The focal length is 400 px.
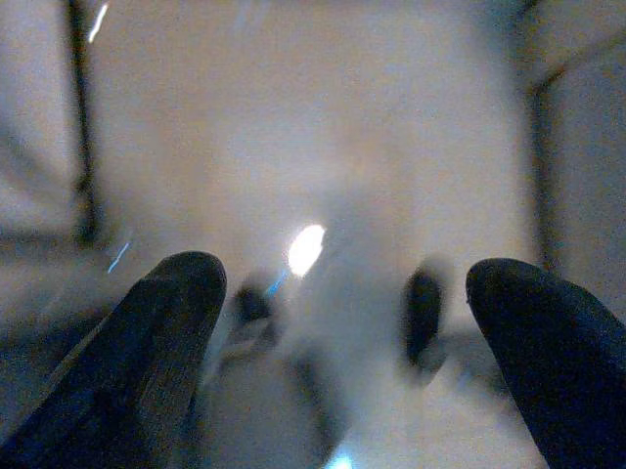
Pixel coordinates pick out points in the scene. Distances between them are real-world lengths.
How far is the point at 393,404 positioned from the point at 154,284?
0.66 meters

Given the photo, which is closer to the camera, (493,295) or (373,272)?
(493,295)

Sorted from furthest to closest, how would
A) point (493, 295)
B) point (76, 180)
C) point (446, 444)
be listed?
point (446, 444)
point (76, 180)
point (493, 295)

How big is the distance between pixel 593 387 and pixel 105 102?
651 mm

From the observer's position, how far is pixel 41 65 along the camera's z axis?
0.50m

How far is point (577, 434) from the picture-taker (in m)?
0.07

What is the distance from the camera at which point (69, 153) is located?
530 mm

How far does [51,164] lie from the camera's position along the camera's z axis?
52.3 cm

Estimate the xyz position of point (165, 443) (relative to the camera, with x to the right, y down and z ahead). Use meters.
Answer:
(-0.027, 0.037, 0.070)

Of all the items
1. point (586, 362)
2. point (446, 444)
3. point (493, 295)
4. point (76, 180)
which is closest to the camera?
point (586, 362)

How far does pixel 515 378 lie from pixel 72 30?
65.3 centimetres

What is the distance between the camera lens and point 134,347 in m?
0.06

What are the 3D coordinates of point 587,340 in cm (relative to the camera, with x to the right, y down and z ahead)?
(4.4, 1.7, 6.5)

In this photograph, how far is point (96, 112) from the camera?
22.39 inches

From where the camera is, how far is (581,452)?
6.6 centimetres

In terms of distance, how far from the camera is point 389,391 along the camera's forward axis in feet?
2.15

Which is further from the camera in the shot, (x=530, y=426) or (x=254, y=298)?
(x=254, y=298)

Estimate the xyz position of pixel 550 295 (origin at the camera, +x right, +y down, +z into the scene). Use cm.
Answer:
(4.4, 1.2, 7.5)

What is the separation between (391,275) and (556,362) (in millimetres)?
583

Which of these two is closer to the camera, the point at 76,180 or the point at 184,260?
the point at 184,260

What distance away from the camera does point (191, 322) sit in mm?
81

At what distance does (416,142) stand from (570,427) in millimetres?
614

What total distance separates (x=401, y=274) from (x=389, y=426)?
0.838ft
